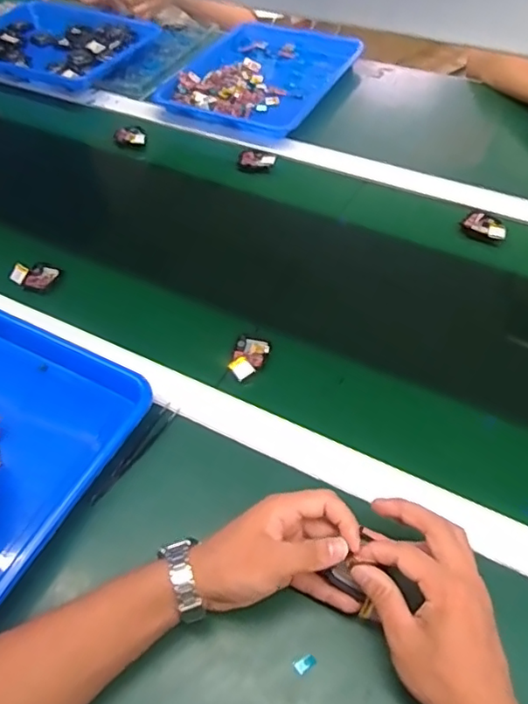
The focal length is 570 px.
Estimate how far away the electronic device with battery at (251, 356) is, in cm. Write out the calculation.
Opposite edges: (255, 338), (240, 382)
Physical span ≈ 4.9 cm
Apparent span = √((255 − 240)² + (382 − 338)²) = 46 px
Distance from the camera = focal length × physical span / apparent span = 570 × 4.9 / 46 = 60.7 cm
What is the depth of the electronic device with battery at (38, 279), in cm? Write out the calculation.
Opposite edges: (12, 268), (54, 283)
Physical span ≈ 5.5 cm
Apparent span = √((54 − 12)² + (283 − 268)²) = 45 px
Distance from the camera = focal length × physical span / apparent span = 570 × 5.5 / 45 = 69.7 cm
